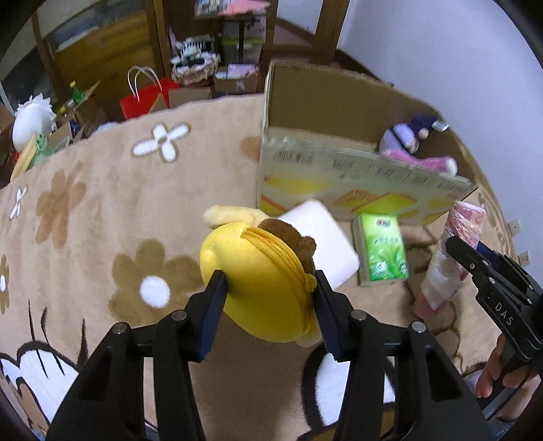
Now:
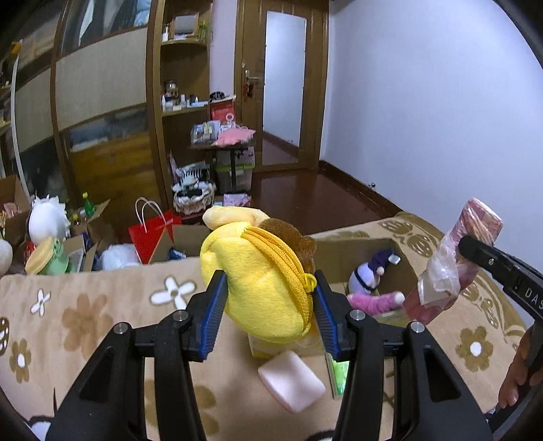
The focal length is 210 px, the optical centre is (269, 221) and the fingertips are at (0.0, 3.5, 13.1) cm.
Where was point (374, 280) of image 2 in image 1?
[414, 143]
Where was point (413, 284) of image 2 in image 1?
[461, 159]
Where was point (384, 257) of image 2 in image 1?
[427, 121]
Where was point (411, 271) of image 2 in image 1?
[458, 148]
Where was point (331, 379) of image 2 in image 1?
[357, 242]
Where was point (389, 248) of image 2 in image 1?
[431, 116]
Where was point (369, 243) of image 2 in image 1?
[409, 103]
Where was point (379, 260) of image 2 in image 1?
[421, 122]
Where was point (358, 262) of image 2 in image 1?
[394, 121]
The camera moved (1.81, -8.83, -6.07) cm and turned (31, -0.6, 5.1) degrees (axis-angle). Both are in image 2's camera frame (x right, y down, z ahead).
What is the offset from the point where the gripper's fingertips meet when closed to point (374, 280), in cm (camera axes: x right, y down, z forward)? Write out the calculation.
Same point in image 1: (414, 143)
Lens distortion: too large to triangulate
Depth by eye ≈ 29.4 cm
Right of the camera ≈ 16.7 cm
Down from the camera ≈ 9.3 cm
From the fingertips = (right, down, depth) − fingertips = (16.7, 9.3, 29.4) − (0.0, 3.5, 13.1) = (16.7, 5.8, 16.3) cm
Would closing now pinch that exact spot? no
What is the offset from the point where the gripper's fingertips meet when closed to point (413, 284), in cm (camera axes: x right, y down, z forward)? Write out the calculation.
Same point in image 1: (461, 159)
Lens distortion: too large to triangulate
Depth by eye ≈ 24.9 cm
Right of the camera ≈ 21.6 cm
Down from the camera ≈ 9.5 cm
From the fingertips = (right, down, depth) − fingertips = (21.6, 9.5, 24.9) − (0.0, 3.5, 13.1) = (21.6, 6.0, 11.8) cm
Would closing now pinch that exact spot? no
